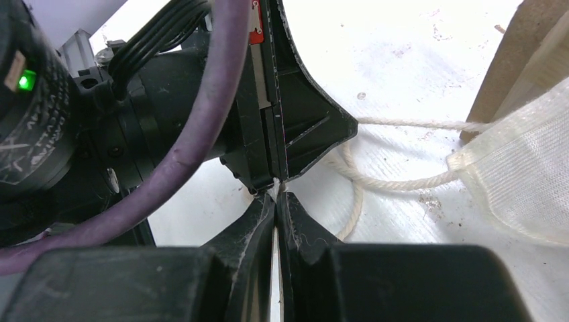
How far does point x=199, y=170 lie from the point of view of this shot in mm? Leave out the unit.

290

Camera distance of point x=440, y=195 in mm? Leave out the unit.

201

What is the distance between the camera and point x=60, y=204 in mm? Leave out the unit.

113

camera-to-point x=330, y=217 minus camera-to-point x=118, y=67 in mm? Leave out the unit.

114

